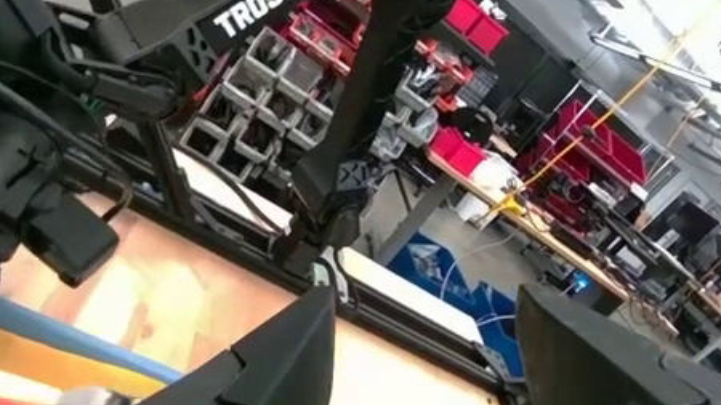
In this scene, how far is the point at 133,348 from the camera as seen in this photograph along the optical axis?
41.9 centimetres

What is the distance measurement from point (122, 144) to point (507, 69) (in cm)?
462.5

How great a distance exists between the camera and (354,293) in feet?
2.184

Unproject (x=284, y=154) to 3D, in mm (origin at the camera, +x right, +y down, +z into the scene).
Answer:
(-326, -206, 2243)

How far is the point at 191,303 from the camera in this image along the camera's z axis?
50.3 centimetres

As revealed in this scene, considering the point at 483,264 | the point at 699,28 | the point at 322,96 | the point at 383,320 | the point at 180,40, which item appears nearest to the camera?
the point at 180,40

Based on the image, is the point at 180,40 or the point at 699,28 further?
the point at 699,28

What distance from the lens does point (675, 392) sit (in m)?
0.059

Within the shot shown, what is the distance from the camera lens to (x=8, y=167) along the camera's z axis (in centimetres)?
30.2

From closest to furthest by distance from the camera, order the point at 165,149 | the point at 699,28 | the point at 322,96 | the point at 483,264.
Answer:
the point at 165,149 < the point at 322,96 < the point at 483,264 < the point at 699,28

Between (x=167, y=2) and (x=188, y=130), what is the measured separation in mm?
1915

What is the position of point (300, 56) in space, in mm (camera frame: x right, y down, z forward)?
(-243, -592, 2122)

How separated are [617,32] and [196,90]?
5210mm

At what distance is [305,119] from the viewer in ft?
7.121

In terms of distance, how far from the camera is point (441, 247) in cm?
311.8

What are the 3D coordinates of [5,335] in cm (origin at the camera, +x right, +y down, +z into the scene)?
(-24.4, 9.2, 35.6)

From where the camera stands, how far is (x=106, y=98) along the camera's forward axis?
0.345 metres

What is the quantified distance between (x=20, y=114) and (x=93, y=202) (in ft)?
0.761

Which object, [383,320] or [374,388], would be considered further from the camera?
[383,320]

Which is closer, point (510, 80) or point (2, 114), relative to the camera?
point (2, 114)

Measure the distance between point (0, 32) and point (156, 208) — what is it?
0.928 ft

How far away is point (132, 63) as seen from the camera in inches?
13.93

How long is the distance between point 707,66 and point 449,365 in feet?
16.576
